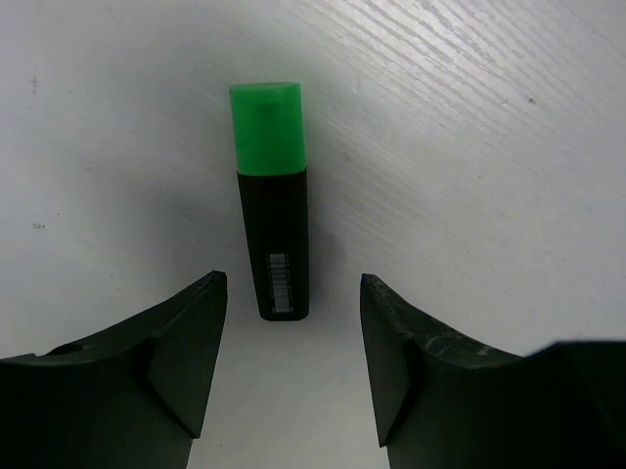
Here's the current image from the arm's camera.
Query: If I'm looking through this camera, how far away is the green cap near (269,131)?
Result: 14.0 cm
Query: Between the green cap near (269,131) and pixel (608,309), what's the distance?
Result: 18.4 cm
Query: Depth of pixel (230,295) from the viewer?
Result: 18.9 cm
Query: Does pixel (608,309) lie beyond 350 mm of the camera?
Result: No
